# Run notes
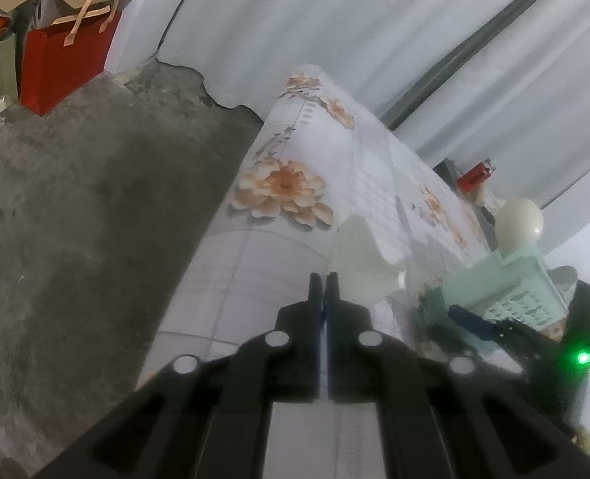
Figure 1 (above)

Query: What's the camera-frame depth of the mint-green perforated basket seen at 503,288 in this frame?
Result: About 0.239 m
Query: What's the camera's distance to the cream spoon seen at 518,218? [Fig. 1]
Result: About 0.235 m
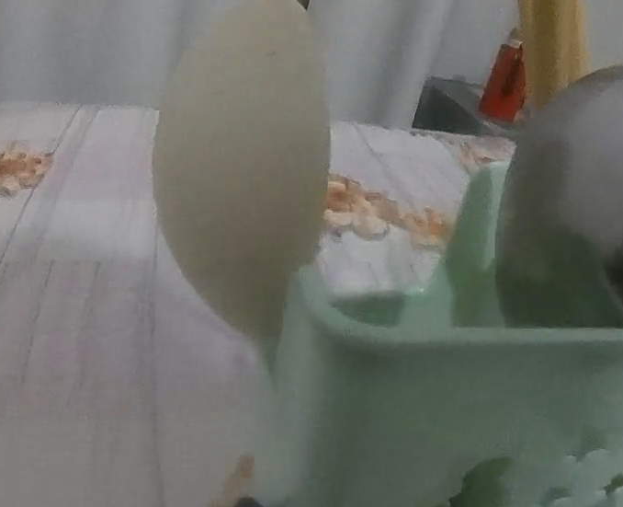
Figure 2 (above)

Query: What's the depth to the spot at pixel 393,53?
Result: About 1.071 m
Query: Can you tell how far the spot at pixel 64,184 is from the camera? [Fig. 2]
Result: About 0.394 m
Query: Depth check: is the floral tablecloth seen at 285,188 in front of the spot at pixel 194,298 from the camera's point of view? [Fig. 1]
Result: No
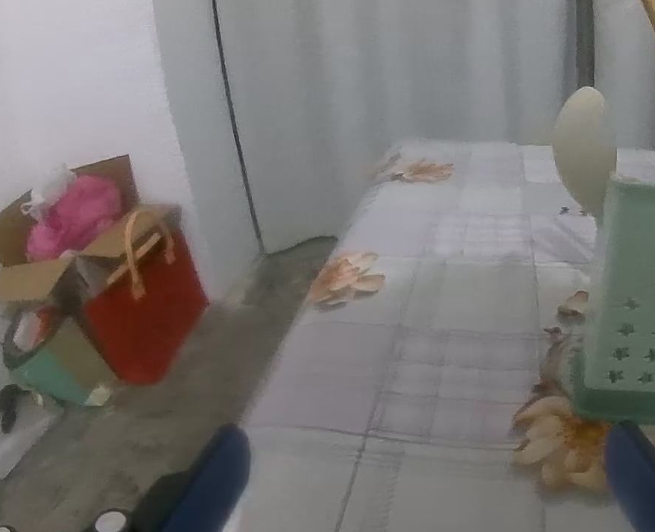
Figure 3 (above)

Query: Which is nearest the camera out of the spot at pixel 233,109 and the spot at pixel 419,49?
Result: The spot at pixel 419,49
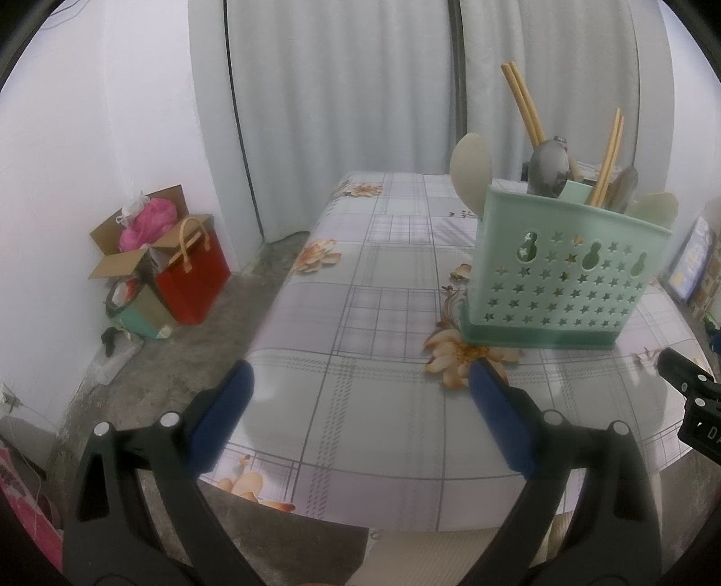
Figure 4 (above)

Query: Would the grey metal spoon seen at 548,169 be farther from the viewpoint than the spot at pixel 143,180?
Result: No
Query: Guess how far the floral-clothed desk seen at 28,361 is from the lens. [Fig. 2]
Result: About 0.241 m
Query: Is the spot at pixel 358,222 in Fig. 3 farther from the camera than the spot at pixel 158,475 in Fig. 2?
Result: Yes
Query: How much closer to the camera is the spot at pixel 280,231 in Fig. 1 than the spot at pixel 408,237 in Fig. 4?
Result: 0.156 m
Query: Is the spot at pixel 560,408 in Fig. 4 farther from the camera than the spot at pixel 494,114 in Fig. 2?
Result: No
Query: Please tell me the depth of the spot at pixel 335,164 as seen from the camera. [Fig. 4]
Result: About 1.166 m
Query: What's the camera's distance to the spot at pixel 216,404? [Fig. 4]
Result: About 0.073 m
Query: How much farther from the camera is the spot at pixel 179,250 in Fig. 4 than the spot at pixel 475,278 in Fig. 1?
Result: 0.574 m
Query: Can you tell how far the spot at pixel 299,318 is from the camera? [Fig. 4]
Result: About 0.279 m
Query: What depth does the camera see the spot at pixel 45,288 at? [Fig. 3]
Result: About 0.921 m
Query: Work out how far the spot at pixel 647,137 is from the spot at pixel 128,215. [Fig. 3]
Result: About 1.358 m
